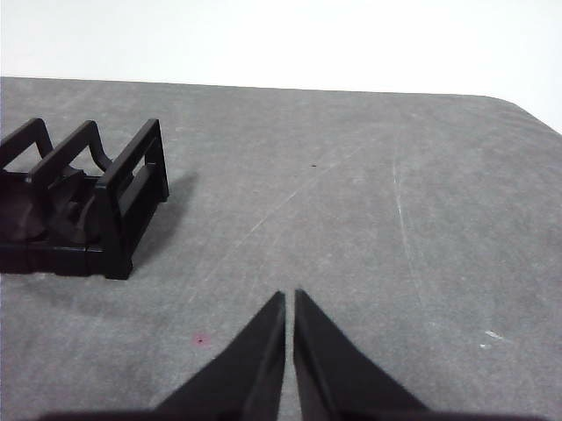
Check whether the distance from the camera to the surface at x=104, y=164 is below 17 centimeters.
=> Nope
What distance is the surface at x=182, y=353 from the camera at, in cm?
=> 23.9
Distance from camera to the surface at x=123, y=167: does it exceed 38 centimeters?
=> Nope
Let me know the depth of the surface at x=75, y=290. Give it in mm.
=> 276
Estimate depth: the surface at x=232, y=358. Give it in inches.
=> 3.2
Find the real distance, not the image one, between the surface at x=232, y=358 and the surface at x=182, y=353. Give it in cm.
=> 17.4
